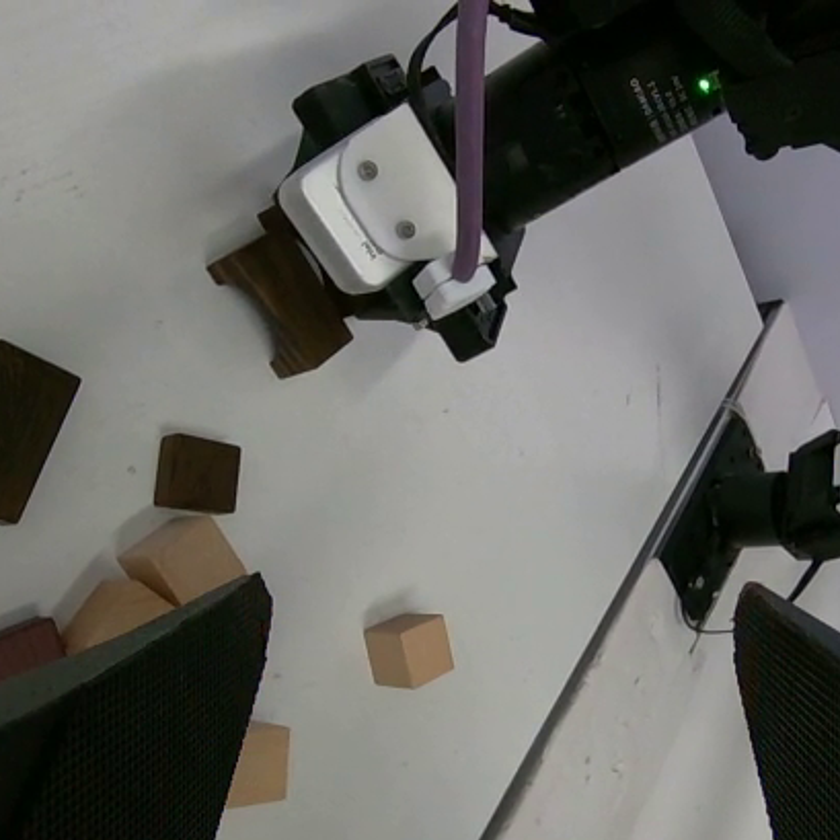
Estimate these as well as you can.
Sweeping across the image from its right edge, which of the tan cube at pixel [411, 656] or the small reddish-dark cube at pixel [27, 645] would the gripper draw level with first? The tan cube
Would sliding the tan cube at pixel [411, 656] rightward in the image start closing the horizontal gap to the small reddish-dark cube at pixel [27, 645]? No
